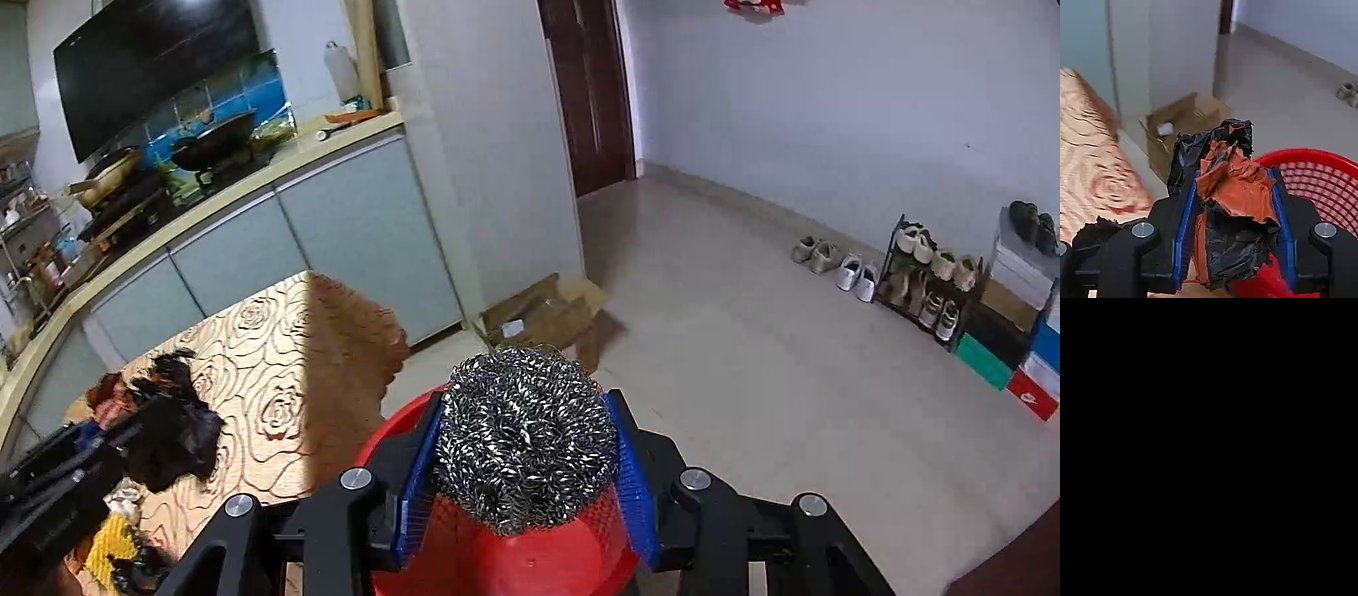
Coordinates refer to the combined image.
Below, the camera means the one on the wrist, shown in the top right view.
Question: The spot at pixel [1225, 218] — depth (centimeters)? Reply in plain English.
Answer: The spot at pixel [1225, 218] is at a depth of 10.0 cm.

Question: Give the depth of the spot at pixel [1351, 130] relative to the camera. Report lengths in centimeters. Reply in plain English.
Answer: From the lens, the spot at pixel [1351, 130] is about 146.8 cm away.

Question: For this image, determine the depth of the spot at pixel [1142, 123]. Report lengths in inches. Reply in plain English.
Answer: Relative to the camera, the spot at pixel [1142, 123] sits at a depth of 41.9 in.

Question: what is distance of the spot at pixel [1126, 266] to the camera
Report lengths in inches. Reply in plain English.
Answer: From the lens, the spot at pixel [1126, 266] is about 2.6 in away.

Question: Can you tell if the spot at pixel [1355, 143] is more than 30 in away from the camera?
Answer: Yes

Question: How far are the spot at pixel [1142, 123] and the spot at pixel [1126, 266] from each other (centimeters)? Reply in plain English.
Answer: The direct distance between the spot at pixel [1142, 123] and the spot at pixel [1126, 266] works out to 103.2 cm.

